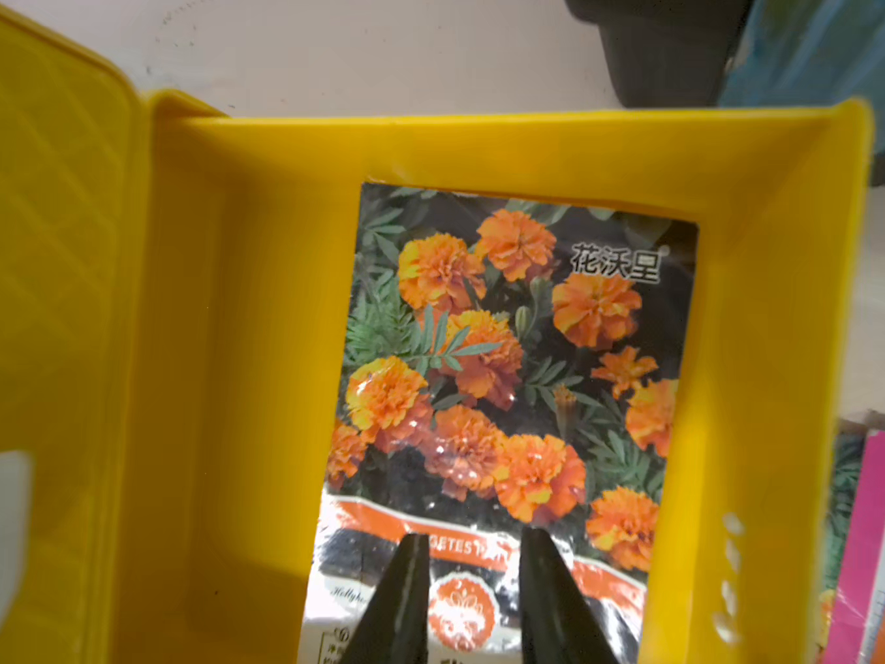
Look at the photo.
the marigold packet at pixel (521, 306) lateral offset from jaws = 1.6 centimeters to the right.
Image-frame vertical shift to point the jaws at the marigold packet at pixel (521, 306) = Up.
end effector to the marigold packet at pixel (521, 306) axial = 6.3 centimeters.
